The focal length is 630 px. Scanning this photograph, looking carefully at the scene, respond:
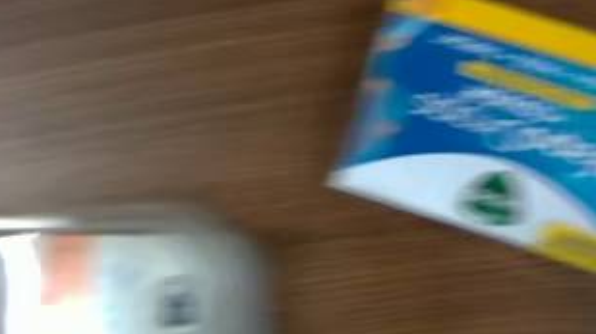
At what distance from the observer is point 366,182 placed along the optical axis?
0.742 ft

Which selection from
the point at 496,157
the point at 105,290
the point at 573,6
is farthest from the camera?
the point at 105,290

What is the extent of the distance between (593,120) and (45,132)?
0.220 meters

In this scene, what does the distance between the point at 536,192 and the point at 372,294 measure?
76mm

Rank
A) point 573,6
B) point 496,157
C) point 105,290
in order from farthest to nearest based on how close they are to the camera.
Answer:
point 105,290, point 573,6, point 496,157

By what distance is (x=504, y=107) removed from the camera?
0.218 meters

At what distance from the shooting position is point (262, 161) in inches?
10.21

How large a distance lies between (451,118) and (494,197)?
0.105ft

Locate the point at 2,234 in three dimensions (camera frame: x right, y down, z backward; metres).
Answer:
(-0.124, 0.029, -0.275)

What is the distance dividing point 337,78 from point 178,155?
73 mm

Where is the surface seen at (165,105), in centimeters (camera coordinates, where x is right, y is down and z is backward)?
(-5.5, -2.6, -26.7)

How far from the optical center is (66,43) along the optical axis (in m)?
0.276

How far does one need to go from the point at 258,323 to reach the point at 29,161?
0.392 feet

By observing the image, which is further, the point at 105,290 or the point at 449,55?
the point at 105,290

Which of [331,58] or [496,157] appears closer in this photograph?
[496,157]

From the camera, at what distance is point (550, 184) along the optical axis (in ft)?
0.706

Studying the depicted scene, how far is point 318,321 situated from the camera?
25.2cm

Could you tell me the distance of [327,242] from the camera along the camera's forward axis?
253mm

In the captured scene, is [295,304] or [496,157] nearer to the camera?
[496,157]

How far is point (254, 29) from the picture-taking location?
263 millimetres

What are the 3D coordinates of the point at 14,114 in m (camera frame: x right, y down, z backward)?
(-0.121, -0.023, -0.278)

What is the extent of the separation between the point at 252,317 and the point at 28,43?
15.3 cm

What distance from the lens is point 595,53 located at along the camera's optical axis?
0.215 metres
